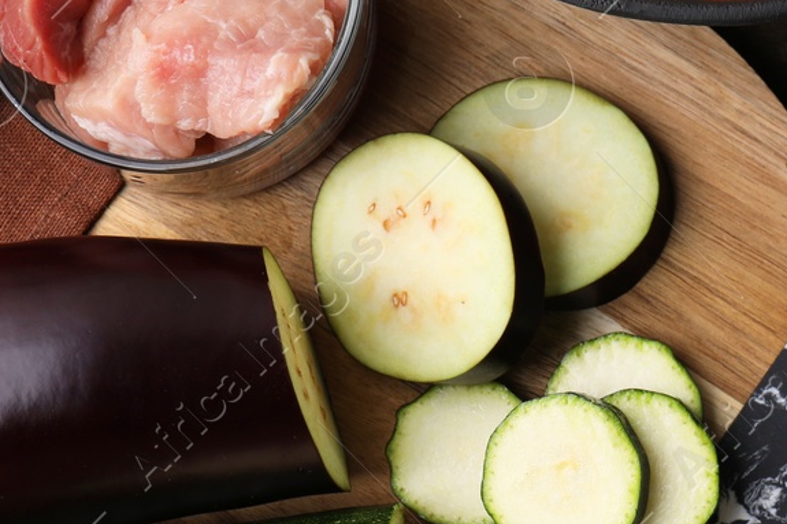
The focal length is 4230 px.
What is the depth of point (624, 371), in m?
1.07
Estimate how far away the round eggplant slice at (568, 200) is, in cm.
107.2
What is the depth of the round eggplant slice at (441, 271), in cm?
106.0
